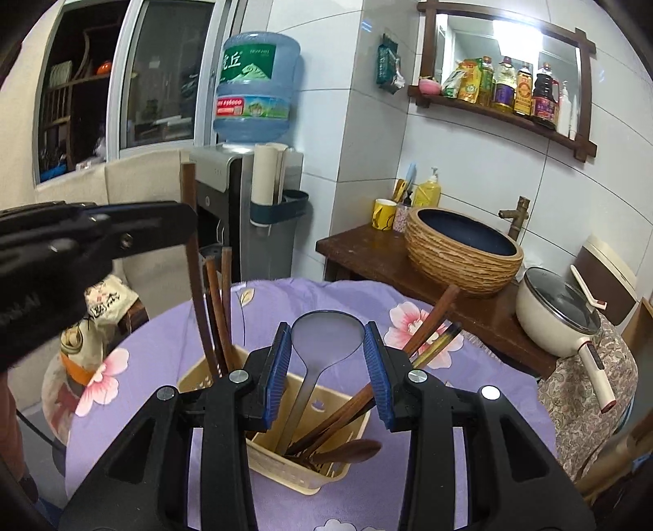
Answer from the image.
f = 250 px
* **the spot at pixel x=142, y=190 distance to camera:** 70 centimetres.
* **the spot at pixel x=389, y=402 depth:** 7 centimetres.
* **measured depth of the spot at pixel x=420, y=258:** 63 centimetres.
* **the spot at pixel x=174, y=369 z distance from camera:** 31 centimetres.
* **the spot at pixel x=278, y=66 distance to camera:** 57 centimetres.
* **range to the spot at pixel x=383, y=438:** 27 centimetres.
